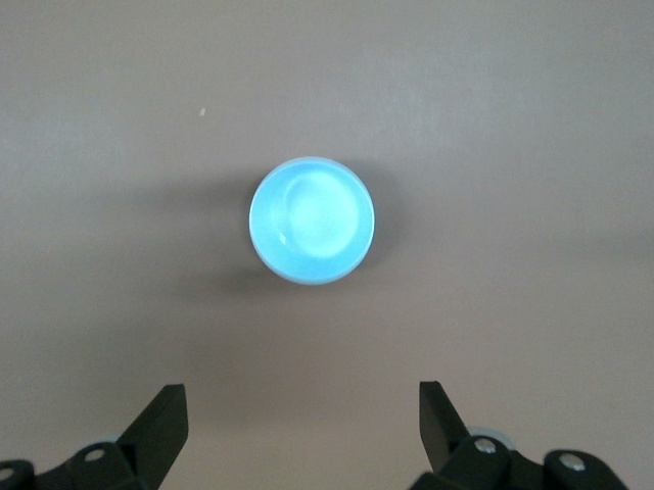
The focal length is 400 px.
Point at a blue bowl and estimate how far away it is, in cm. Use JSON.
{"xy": [311, 219], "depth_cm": 42.4}
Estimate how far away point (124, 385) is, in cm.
48.3
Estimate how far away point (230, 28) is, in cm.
38.4
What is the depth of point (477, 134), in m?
0.398
